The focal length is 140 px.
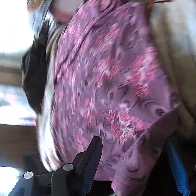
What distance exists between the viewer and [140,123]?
15.5 centimetres

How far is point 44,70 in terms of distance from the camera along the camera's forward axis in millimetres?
804

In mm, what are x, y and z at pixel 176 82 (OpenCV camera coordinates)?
(83, -17, 136)

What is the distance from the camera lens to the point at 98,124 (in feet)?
0.805

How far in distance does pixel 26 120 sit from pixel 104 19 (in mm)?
1215

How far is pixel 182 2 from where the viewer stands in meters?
0.118

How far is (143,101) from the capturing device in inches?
6.12

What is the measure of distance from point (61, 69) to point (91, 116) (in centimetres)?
28.3

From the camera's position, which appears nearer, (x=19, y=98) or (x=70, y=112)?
(x=70, y=112)

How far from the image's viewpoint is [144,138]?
10.6 cm

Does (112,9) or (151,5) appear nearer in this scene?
(151,5)

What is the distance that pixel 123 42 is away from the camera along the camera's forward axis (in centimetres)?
20.8

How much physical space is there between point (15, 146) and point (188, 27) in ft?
4.515

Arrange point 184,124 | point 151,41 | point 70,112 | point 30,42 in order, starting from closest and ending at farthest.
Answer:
1. point 184,124
2. point 151,41
3. point 70,112
4. point 30,42

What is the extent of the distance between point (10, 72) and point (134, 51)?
4.611 ft

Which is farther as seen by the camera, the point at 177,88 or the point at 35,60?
the point at 35,60

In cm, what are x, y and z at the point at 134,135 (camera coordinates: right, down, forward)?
(4.3, 4.6, 16.5)

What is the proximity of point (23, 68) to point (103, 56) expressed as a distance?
0.768 m

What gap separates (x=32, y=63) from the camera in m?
0.783

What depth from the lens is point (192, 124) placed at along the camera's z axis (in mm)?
123

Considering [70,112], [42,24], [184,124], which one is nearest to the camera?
[184,124]

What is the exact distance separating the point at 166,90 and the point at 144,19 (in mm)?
113

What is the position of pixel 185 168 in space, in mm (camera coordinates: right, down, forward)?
(49, 42, 65)
